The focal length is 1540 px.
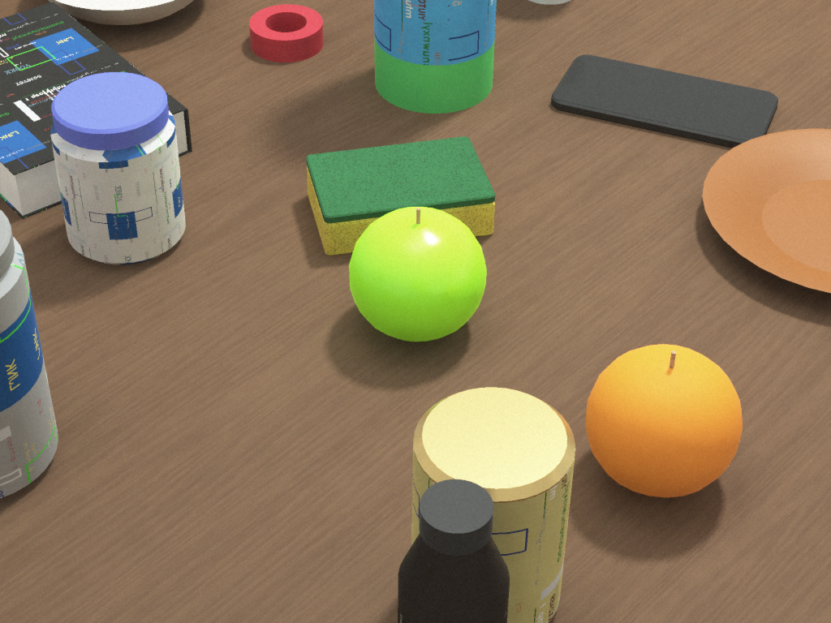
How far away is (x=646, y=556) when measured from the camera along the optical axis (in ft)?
2.591

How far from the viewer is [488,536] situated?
2.037 ft

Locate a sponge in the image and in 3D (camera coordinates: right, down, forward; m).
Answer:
[395,184], at (-0.013, -0.082, 0.989)

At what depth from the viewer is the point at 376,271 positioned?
2.873ft

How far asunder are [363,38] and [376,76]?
0.249 feet

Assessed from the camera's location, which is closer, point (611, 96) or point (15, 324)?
point (15, 324)

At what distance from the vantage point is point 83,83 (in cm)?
94.7

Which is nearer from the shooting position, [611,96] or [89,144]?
[89,144]

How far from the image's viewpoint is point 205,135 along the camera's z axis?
42.89 inches

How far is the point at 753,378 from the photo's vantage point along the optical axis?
0.896m

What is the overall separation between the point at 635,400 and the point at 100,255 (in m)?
0.368

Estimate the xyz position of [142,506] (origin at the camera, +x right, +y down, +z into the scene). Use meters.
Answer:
(-0.144, 0.103, 0.813)

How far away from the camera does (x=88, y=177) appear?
92.5 cm

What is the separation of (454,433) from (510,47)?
1.826 feet

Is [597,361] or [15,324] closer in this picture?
[15,324]

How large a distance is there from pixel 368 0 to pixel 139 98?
35.9 centimetres

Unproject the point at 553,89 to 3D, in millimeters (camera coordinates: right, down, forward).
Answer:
(103, -165, 1142)

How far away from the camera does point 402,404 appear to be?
2.875 ft
